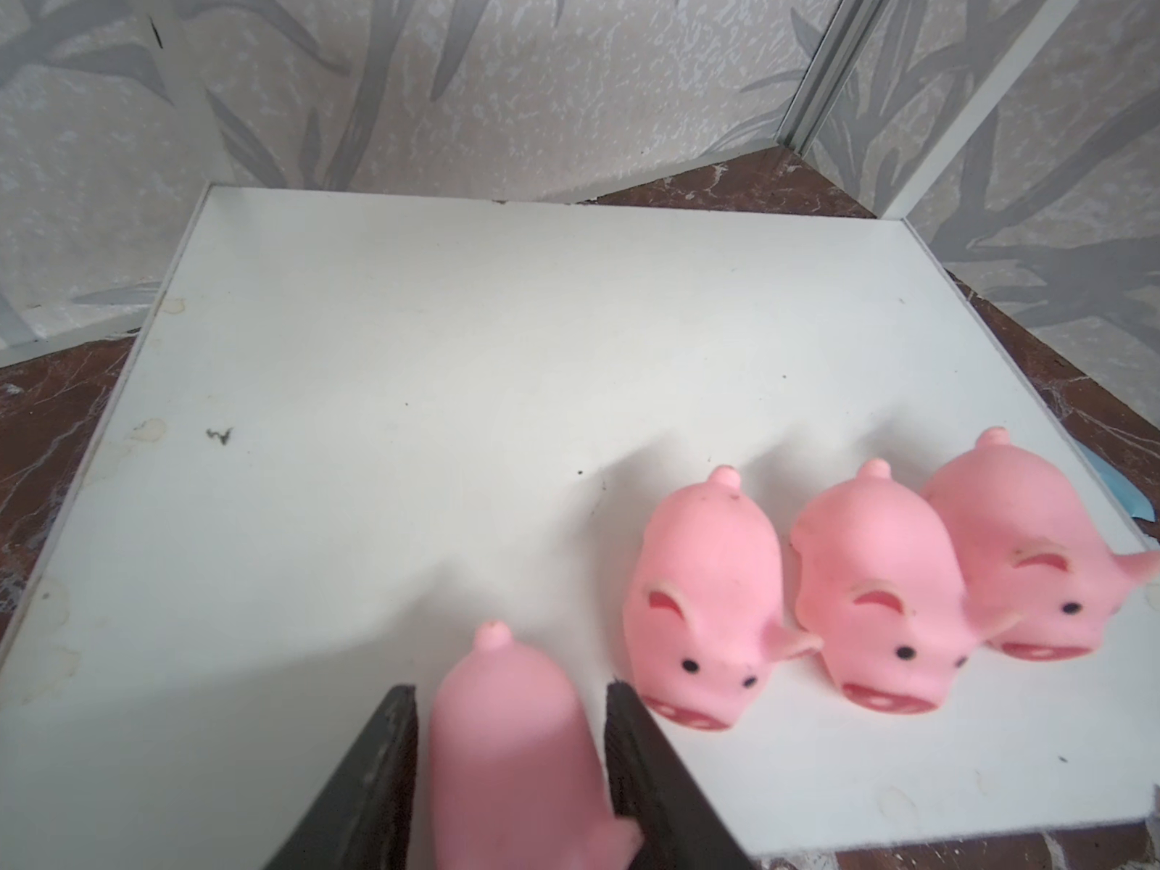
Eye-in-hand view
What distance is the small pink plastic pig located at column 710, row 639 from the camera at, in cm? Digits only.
9.1
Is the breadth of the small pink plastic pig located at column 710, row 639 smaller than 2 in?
yes
